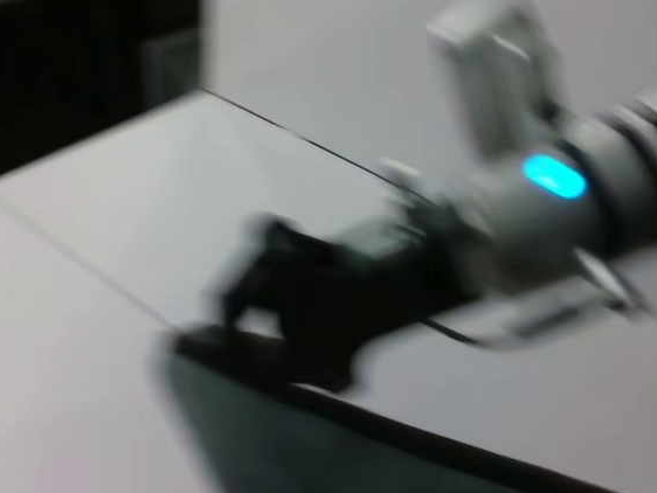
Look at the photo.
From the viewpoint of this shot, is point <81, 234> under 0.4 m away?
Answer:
nope
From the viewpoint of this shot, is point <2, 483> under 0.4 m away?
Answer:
nope
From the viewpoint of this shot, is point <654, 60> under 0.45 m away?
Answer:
nope
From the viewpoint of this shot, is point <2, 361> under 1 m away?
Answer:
yep
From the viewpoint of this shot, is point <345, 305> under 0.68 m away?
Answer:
yep
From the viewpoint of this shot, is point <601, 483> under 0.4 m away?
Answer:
nope
